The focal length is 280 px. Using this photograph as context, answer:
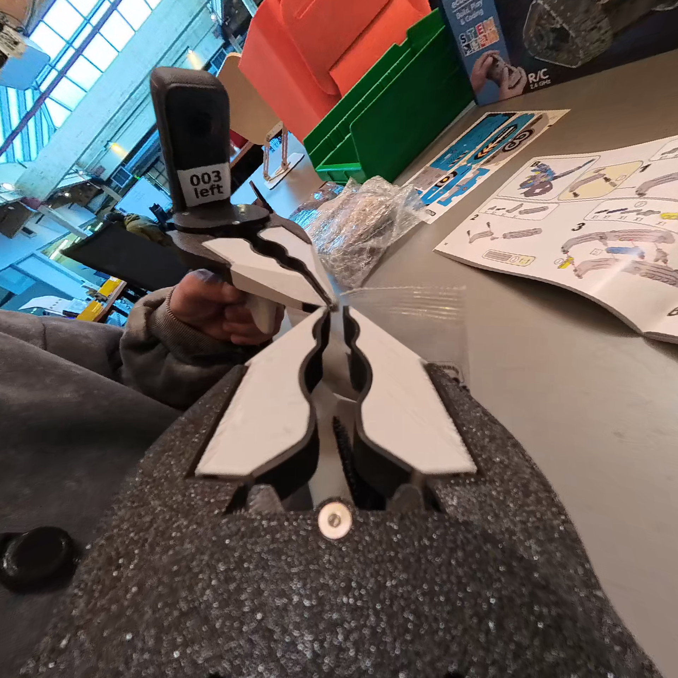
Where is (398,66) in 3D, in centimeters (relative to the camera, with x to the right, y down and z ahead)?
(11.2, -51.4, 53.7)

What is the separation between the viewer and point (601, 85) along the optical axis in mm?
277

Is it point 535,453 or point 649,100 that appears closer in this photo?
point 535,453

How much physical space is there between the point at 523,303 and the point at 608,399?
0.263ft

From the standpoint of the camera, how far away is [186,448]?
0.07 m

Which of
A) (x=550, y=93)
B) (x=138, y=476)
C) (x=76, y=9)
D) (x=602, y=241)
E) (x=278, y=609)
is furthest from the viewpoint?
(x=76, y=9)

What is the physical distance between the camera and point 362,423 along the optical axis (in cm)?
7.5

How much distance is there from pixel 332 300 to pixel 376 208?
21.6 cm

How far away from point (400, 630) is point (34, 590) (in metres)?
0.25

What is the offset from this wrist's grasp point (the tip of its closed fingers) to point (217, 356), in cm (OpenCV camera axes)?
(-13.1, 3.4, 15.7)

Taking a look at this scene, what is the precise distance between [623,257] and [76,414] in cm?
40.1

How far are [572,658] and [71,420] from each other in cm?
31.7

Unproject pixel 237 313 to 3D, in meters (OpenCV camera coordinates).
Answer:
(-0.085, -0.021, 0.237)

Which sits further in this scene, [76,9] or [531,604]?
[76,9]

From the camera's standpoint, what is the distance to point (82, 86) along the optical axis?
4529 millimetres

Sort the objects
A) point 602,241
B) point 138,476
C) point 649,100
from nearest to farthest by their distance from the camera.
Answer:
point 138,476
point 602,241
point 649,100

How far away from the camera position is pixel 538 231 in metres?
0.21

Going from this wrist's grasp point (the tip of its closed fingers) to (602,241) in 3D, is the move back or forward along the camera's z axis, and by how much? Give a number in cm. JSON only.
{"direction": "forward", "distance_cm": 1.9}

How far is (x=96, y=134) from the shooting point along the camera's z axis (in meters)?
4.82

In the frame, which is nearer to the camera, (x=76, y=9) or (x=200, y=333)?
(x=200, y=333)

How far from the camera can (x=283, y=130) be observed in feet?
3.21

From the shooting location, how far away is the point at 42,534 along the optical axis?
17.8 cm

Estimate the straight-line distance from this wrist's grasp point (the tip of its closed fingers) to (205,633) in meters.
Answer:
0.13

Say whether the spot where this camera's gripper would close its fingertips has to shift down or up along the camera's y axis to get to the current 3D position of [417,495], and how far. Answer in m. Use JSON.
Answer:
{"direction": "down", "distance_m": 0.047}

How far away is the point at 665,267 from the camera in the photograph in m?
0.15

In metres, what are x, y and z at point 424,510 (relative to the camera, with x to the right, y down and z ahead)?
(0.018, 0.037, 0.061)

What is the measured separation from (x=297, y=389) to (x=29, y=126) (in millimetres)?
7474
